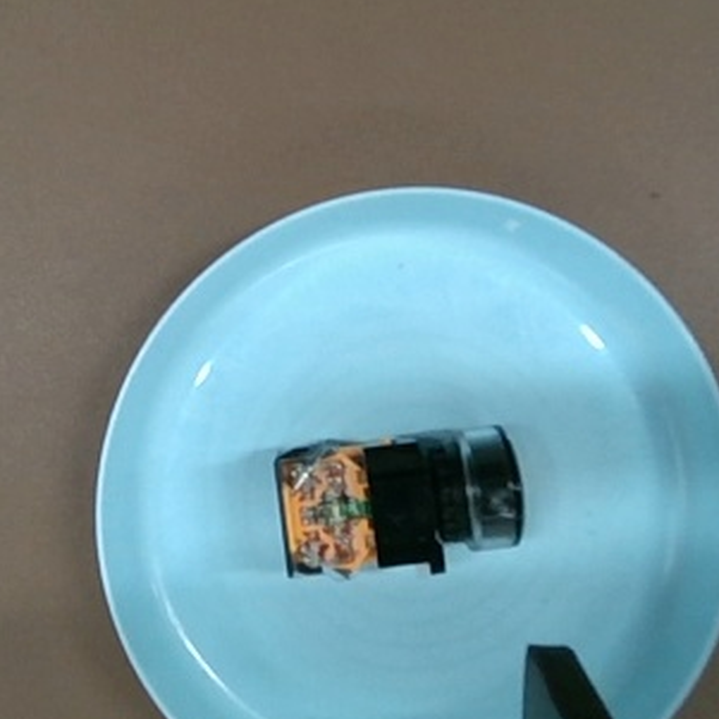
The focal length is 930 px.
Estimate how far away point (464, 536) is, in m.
0.250
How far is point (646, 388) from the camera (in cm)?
27.7
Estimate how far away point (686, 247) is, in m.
0.290
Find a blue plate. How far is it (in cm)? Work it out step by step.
Position in the image: (414, 309)
Opposite edges: (143, 684), (689, 335)
Size in pixels = √((689 - 143)² + (684 - 335)²) = 648 px
Actual size ≈ 18.6 cm
Depth = focal length · actual size / size in pixels = 930 · 18.6 / 648 = 26.7 cm
